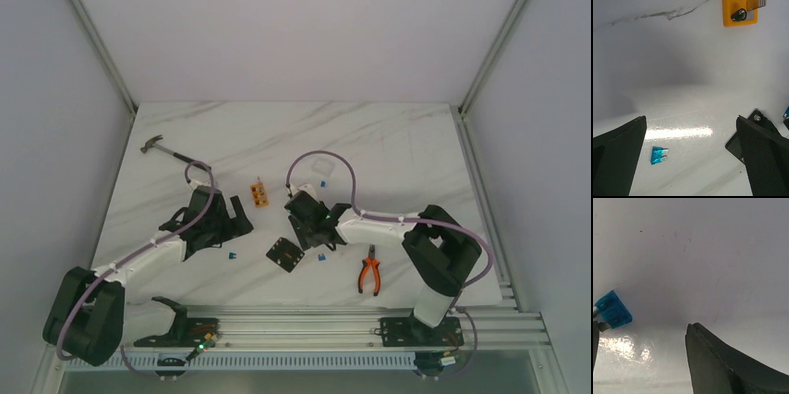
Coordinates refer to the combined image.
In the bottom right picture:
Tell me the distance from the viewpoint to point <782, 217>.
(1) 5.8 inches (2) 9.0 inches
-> (1)
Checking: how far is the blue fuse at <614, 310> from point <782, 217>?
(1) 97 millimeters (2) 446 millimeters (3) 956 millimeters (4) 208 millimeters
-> (1)
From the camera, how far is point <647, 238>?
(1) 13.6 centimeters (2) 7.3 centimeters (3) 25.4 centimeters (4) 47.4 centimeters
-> (1)
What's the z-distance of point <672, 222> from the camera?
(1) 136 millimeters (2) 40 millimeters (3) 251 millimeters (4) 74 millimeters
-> (1)
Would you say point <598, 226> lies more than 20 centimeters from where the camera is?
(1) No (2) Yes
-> (1)
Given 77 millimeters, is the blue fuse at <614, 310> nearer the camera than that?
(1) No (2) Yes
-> (1)
